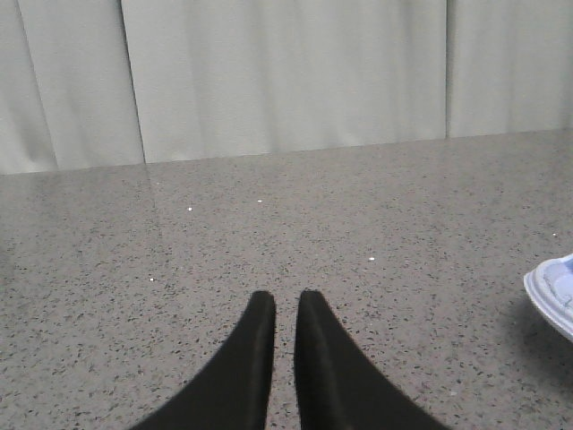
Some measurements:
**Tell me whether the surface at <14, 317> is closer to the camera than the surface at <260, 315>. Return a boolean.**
False

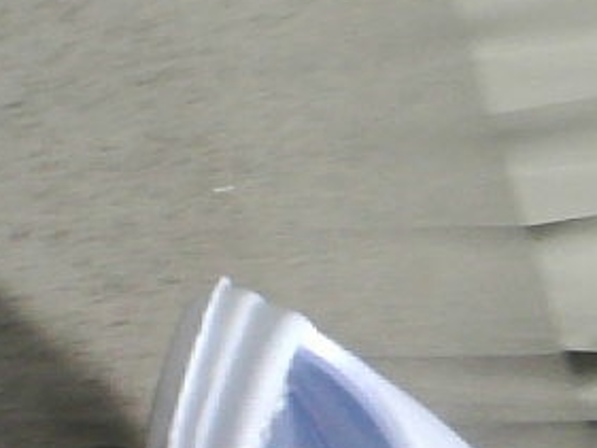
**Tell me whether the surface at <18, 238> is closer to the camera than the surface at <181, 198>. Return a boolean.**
True

